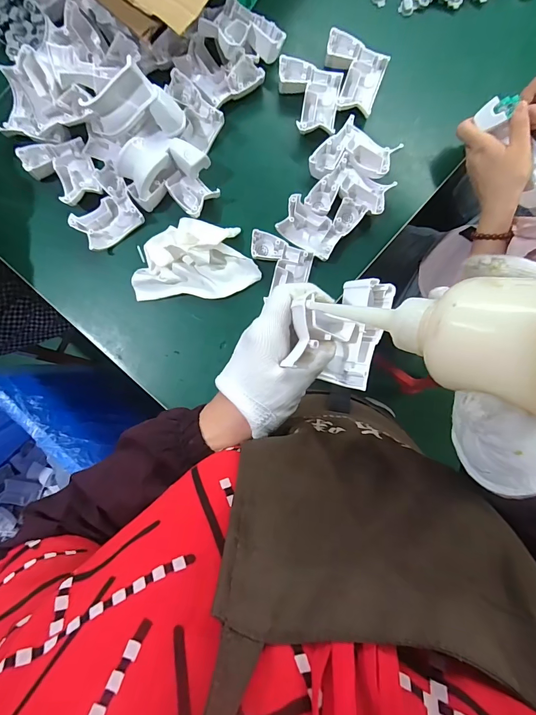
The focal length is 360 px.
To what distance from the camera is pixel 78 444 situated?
0.577 m

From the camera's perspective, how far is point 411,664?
158 mm

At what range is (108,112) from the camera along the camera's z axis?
0.469 m

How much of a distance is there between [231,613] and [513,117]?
0.612m

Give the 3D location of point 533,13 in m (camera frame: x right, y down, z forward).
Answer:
(0.393, -0.508, 0.533)

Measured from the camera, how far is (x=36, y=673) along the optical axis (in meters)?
0.156

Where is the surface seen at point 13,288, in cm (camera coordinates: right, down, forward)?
(-47.4, -12.9, 67.2)

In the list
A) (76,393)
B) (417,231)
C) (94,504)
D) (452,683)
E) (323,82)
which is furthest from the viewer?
(76,393)

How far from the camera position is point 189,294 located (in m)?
0.543

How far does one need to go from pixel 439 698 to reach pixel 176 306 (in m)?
0.500

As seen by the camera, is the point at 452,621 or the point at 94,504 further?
the point at 94,504

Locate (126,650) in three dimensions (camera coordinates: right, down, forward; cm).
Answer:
(-6.0, 12.4, 15.3)

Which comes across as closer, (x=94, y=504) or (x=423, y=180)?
(x=94, y=504)

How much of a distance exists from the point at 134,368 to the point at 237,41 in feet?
1.602

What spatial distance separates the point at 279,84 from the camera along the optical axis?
0.537m

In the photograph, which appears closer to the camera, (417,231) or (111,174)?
(111,174)

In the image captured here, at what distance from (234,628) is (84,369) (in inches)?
34.51

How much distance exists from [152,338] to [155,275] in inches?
3.79

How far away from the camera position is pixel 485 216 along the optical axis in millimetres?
498

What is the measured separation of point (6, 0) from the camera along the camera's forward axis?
0.532 meters

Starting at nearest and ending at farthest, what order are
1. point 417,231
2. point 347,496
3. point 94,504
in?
point 347,496, point 94,504, point 417,231

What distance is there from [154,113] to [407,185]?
377 millimetres

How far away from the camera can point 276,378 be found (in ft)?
0.830
